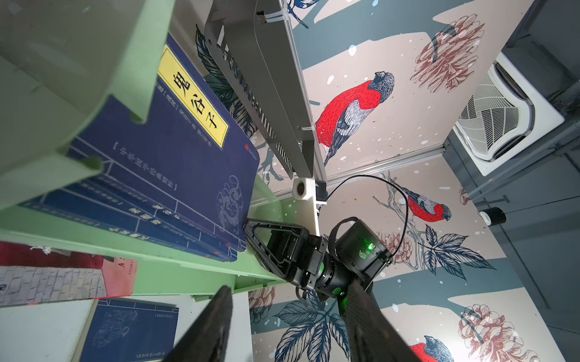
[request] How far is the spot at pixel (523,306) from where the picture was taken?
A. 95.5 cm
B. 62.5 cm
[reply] B
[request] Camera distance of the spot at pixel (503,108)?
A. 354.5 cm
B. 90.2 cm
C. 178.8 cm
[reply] C
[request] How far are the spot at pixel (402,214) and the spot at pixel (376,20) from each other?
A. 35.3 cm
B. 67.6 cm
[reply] B
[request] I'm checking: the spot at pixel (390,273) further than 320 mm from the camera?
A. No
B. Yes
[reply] B
